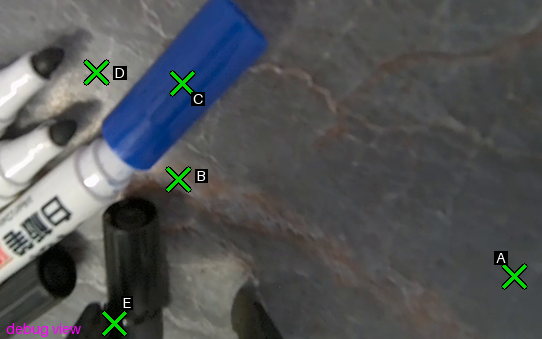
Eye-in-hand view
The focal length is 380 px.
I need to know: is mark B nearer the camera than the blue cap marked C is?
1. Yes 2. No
2
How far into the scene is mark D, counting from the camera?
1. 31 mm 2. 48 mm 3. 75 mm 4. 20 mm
3
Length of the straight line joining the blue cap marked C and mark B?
28 mm
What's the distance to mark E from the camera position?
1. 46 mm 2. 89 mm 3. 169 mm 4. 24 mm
2
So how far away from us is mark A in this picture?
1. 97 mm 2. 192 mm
1
